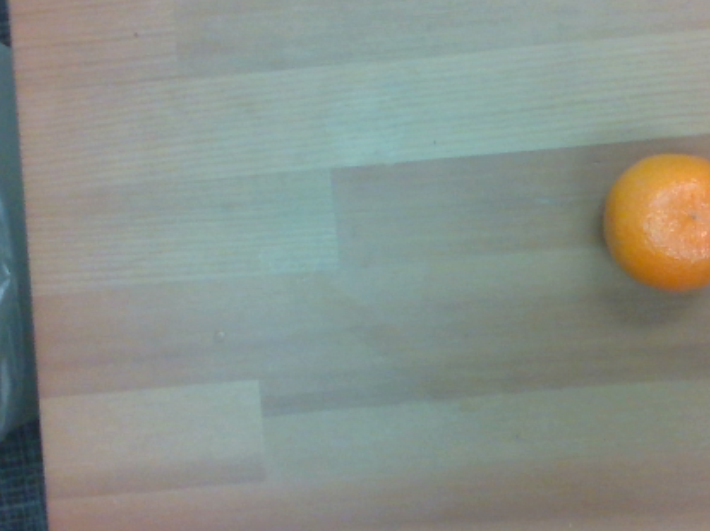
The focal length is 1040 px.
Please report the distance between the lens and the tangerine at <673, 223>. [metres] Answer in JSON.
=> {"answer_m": 0.368}
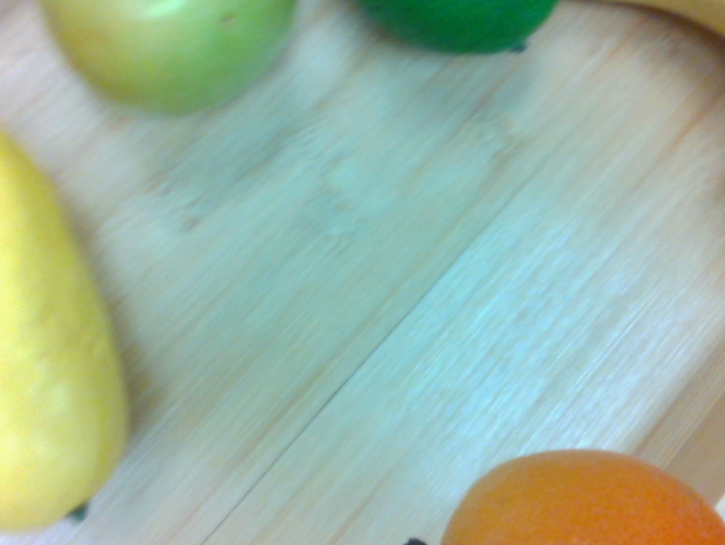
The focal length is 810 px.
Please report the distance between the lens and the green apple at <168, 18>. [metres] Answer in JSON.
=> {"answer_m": 0.179}
